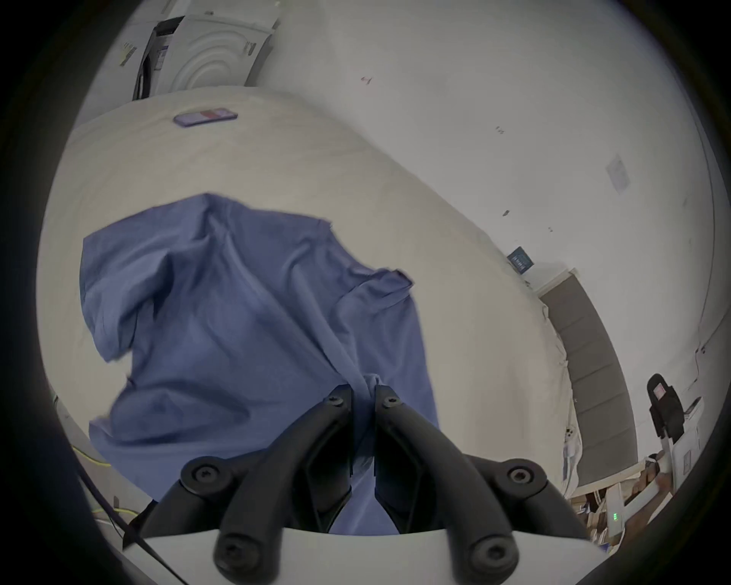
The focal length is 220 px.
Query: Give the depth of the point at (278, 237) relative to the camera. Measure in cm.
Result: I'd say 24.0 centimetres.
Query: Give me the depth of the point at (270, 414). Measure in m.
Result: It's about 0.140 metres away.
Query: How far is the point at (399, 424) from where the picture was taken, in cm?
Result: Its depth is about 7.1 centimetres.
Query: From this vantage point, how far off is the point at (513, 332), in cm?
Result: The camera is 52.8 centimetres from the point at (513, 332).
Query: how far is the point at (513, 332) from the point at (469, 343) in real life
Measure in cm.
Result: It comes to 27.8 centimetres.
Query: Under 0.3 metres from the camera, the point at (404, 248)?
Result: No
